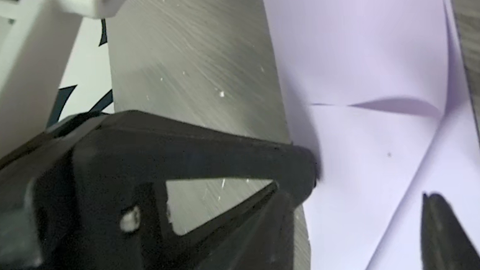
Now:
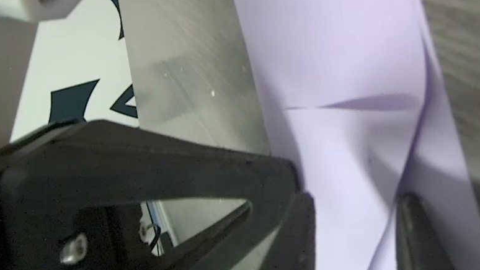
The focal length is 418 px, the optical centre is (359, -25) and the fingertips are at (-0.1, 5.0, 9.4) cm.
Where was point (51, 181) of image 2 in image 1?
[115, 158]
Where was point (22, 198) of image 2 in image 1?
[92, 172]
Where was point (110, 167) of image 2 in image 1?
[161, 148]
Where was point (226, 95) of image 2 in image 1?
[238, 95]
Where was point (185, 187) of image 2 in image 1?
[225, 167]
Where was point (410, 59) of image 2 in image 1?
[438, 65]
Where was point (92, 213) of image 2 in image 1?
[146, 187]
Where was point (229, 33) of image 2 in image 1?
[249, 37]
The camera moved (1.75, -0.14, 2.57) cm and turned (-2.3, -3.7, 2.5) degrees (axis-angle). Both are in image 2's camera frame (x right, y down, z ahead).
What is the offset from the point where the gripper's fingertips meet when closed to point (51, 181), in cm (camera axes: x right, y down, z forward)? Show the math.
Match in image 1: (115, 158)
Lens distortion: small
With the camera's turn undone = (115, 158) rotated by (2.3, 3.7, -2.5) degrees = (161, 142)
Shift in x = 161 - 51 = 110 px
Pixels from centre = 161 - 359 = -198 px
Depth = (focal length * move right - pixels from centre * move ahead) / shift = (418 * 1.75 - (-198) * 2.57) / 110 = (731.5 - (-508.86)) / 110 = 1240.36 / 110 = 11.3 cm
Right of the camera ~ -8.3 cm
Down from the camera ~ 5.2 cm
From the fingertips = (right, down, depth) - fingertips = (-8.3, 5.2, 11.3) - (-0.1, 5.0, 9.4) = (-8.2, 0.2, 1.9) cm
Is that point where the fingertips would close? no
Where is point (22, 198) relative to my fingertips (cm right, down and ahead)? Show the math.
Match in image 1: (92, 172)
Lens distortion: small
With the camera's turn undone = (92, 172) rotated by (2.3, 3.7, -2.5) degrees = (141, 155)
Shift in x = 141 - 22 = 119 px
Pixels from centre = 141 - 359 = -218 px
Depth = (focal length * move right - pixels from centre * move ahead) / shift = (418 * 1.75 - (-218) * 2.57) / 119 = (731.5 - (-560.26)) / 119 = 1291.76 / 119 = 10.9 cm
Right of the camera ~ -8.8 cm
Down from the camera ~ 5.5 cm
From the fingertips = (right, down, depth) - fingertips = (-8.8, 5.5, 10.9) - (-0.1, 5.0, 9.4) = (-8.7, 0.5, 1.5) cm
Is that point where the fingertips would close? no
